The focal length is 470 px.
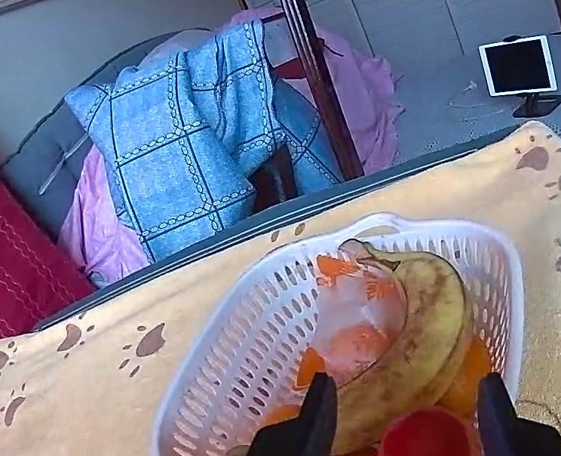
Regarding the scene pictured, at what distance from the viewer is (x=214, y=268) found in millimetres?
466

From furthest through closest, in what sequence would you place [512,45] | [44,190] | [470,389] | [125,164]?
[44,190] → [512,45] → [125,164] → [470,389]

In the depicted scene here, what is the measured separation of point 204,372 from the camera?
0.241 m

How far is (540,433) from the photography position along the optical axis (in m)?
0.079

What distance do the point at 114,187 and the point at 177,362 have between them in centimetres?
60.2

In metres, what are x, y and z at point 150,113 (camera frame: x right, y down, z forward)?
(-0.222, -0.187, 0.736)

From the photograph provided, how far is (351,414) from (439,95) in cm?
180.1

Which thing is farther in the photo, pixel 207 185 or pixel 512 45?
pixel 512 45

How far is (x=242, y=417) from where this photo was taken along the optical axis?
0.243 metres

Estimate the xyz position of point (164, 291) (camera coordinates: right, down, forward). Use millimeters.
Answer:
(-128, 64, 489)

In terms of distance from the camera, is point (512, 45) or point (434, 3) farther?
point (434, 3)

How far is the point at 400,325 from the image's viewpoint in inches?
8.14

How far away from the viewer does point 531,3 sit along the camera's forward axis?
9.450 feet

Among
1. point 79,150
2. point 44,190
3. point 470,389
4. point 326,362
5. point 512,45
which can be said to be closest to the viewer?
point 470,389

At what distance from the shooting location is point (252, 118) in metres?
0.797

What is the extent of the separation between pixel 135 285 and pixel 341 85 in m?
1.426

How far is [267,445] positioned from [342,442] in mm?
93

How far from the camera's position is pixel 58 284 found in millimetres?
1176

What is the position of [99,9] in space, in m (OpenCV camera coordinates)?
(-1.037, -1.155, 2.174)

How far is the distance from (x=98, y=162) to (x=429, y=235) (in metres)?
1.499

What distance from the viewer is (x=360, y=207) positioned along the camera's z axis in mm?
413

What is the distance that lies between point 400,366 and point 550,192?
0.681ft
